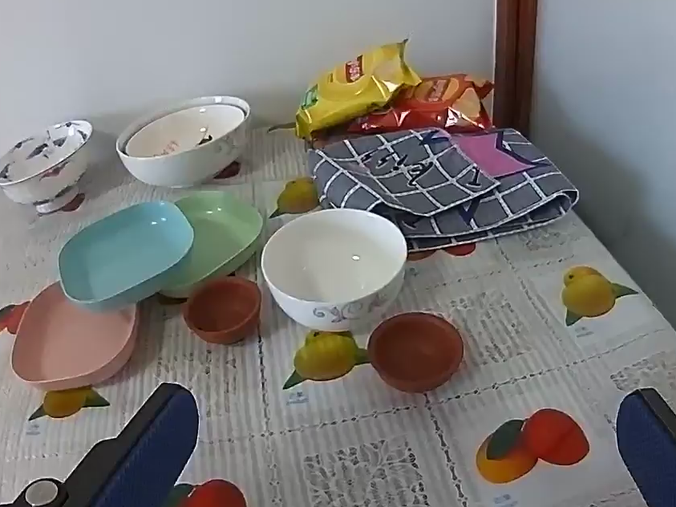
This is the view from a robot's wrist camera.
| grip width for the small brown bowl at pixel 414,351 | 7 cm |
| length estimate for the grey checked cloth | 27 cm |
| the grey checked cloth/the big white bowl at pixel 159,144 closer to camera | the grey checked cloth |
| the grey checked cloth at pixel 449,188 / the big white bowl at pixel 159,144 distance | 44 cm |
| the small brown bowl at pixel 414,351 distance from lens | 38 cm |
